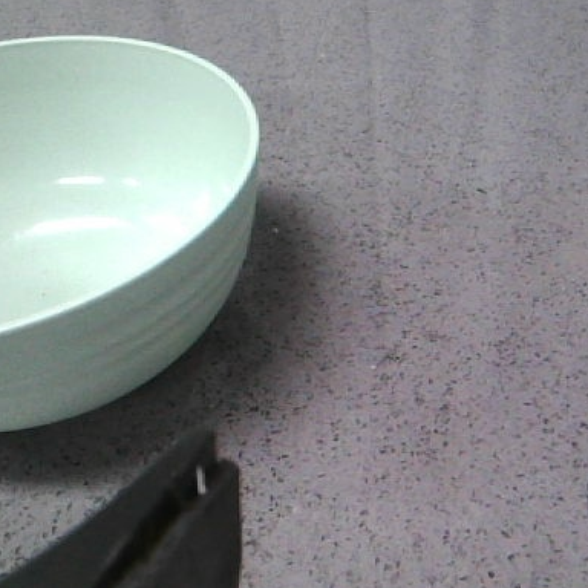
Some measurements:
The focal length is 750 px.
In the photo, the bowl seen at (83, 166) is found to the left of the gripper.
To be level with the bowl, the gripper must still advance 27.9 centimetres.
